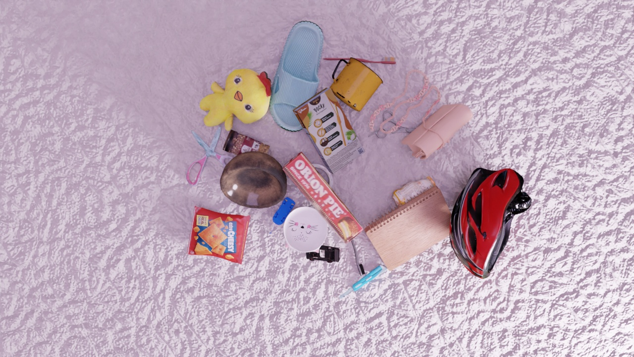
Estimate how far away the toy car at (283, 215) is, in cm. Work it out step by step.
Edge pixels: (291, 199), (268, 233)
Real size ≈ 10.9 cm
Size in the image = √((291 - 268)² + (233 - 199)²) = 41 px
Focal length ≈ 450 px
Depth = focal length · real size / size in the image = 450 · 10.9 / 41 = 119.6 cm
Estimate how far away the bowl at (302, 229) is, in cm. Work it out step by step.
Edge pixels: (305, 206), (305, 252)
Real size ≈ 11.8 cm
Size in the image = 252 - 206 = 46 px
Depth = focal length · real size / size in the image = 450 · 11.8 / 46 = 115.4 cm
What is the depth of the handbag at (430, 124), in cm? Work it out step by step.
Edge pixels: (407, 73), (469, 121)
Real size ≈ 19.0 cm
Size in the image = √((469 - 407)² + (121 - 73)²) = 78 px
Depth = focal length · real size / size in the image = 450 · 19.0 / 78 = 109.6 cm
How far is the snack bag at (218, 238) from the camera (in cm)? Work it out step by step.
Edge pixels: (190, 231), (246, 240)
Real size ≈ 14.4 cm
Size in the image = √((246 - 190)² + (240 - 231)²) = 57 px
Depth = focal length · real size / size in the image = 450 · 14.4 / 57 = 113.7 cm
